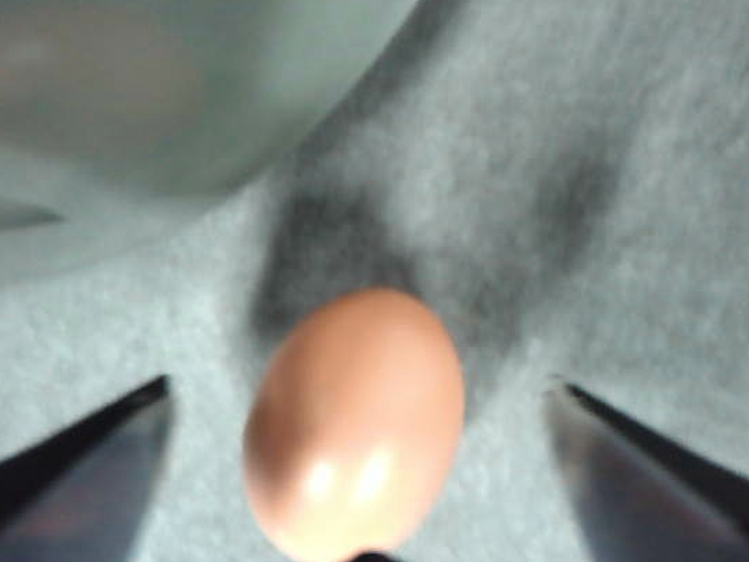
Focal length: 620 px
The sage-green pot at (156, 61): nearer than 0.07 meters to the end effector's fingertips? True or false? False
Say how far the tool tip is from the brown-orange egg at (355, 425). 0.7 inches
